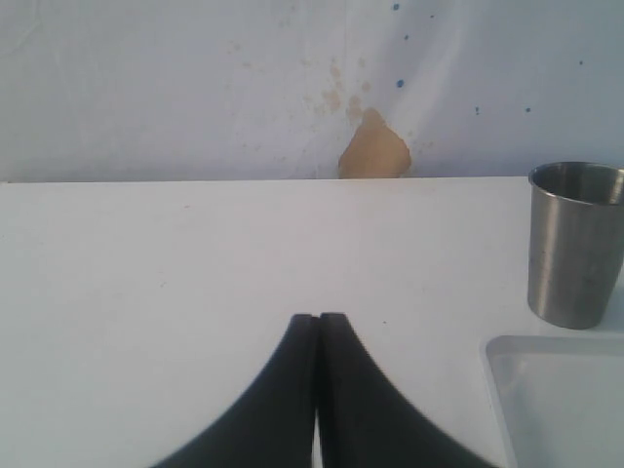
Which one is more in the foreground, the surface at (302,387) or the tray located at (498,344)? That would be the surface at (302,387).
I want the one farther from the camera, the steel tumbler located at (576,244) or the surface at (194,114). That would be the surface at (194,114).
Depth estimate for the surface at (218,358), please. Somewhere near 15.5 inches.
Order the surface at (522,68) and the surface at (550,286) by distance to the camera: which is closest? the surface at (550,286)
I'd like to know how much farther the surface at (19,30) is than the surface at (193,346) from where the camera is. The surface at (19,30) sits 11.1 inches further back.
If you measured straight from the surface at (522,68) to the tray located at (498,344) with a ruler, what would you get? Around 17.6 inches, point to point.
